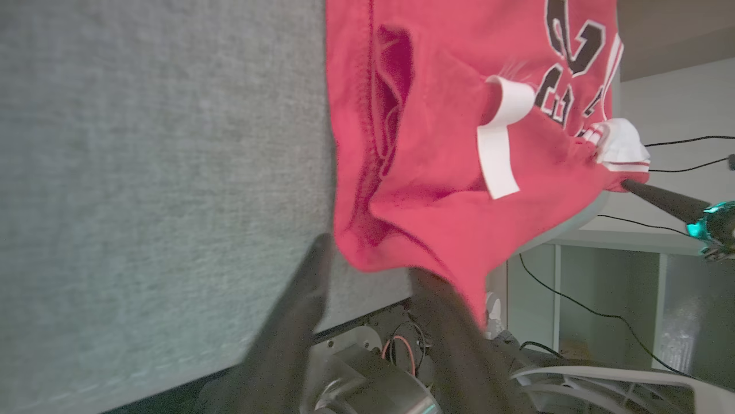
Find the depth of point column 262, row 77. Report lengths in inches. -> 4.5 in.
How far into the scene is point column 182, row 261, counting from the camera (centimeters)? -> 10.7 cm.
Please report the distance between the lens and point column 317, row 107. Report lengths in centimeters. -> 13.4 cm.
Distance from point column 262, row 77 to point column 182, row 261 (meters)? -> 0.080 m.
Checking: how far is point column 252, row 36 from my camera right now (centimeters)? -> 8.8 cm.
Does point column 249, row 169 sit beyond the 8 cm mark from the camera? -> Yes.
